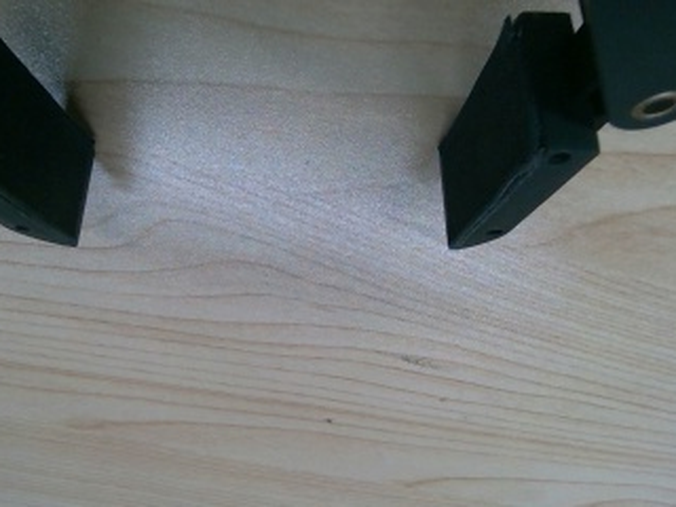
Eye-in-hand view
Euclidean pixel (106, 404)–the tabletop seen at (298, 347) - 8.1 cm
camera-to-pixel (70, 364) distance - 16.3 cm
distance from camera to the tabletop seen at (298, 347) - 16.4 cm
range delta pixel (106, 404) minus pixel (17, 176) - 9.6 cm
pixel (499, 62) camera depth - 7.8 cm
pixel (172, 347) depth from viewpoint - 16.1 cm
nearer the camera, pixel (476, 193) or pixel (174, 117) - pixel (476, 193)
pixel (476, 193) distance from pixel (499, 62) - 2.2 cm
